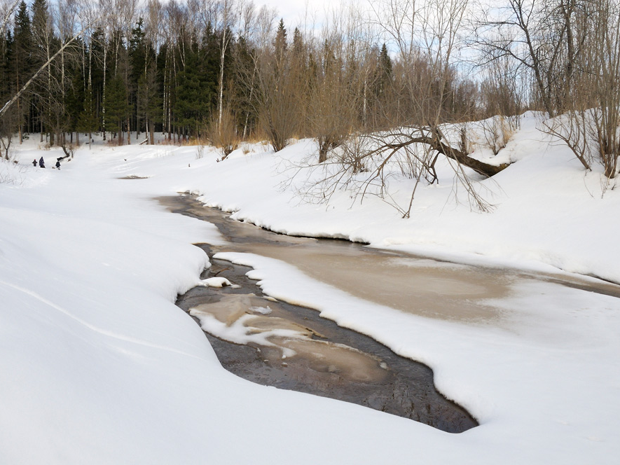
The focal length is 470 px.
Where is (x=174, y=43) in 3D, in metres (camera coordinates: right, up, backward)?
(-11.21, 15.57, -38.38)

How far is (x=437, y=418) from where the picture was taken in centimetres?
288

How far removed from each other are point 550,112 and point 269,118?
912cm

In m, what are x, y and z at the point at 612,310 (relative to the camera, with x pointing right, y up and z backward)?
(2.85, -0.74, -4.51)

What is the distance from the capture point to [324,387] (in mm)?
3175

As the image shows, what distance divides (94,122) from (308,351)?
1383 inches

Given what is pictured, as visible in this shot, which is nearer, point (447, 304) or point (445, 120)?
point (447, 304)

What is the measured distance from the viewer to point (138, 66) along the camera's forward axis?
36.1 m

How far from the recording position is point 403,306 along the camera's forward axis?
476cm

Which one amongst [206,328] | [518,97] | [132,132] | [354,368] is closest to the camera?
[354,368]

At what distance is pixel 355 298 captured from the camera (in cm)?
503

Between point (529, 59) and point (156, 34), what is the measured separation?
34486 mm

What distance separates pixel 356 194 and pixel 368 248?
1.72 metres

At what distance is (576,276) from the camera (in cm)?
579

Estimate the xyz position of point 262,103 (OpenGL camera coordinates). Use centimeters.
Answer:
(-170, 459, -1663)

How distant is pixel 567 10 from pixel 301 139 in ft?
28.3

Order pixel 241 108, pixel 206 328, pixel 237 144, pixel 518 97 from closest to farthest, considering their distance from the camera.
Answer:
1. pixel 206 328
2. pixel 518 97
3. pixel 237 144
4. pixel 241 108

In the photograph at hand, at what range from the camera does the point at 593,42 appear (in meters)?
7.13

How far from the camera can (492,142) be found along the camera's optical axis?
33.5ft

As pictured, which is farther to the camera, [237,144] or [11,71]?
[11,71]

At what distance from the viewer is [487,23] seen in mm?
12019

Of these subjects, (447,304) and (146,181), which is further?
(146,181)

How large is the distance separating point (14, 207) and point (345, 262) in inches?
215
